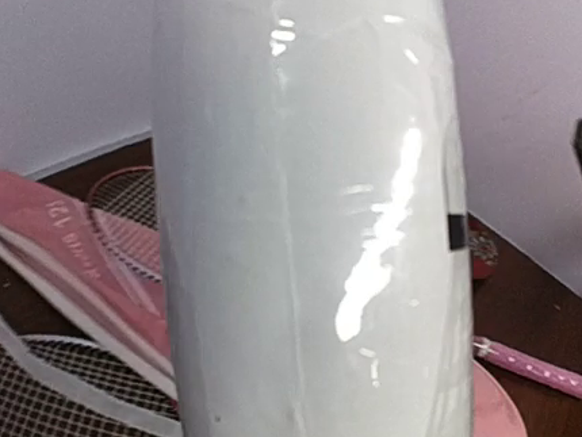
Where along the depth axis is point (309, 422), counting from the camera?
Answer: 6.3cm
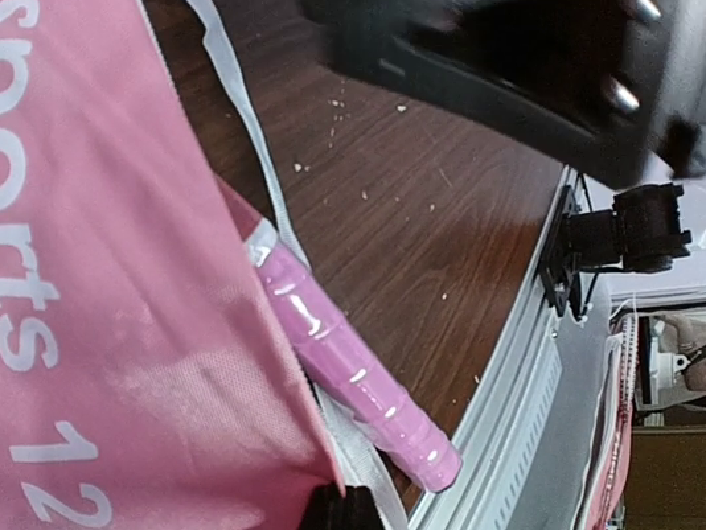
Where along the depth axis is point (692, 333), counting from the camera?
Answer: 108.3cm
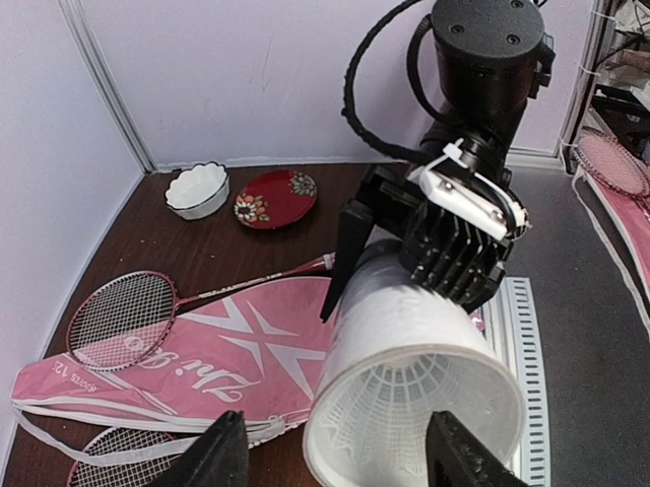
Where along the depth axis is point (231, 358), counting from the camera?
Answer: 43.4cm
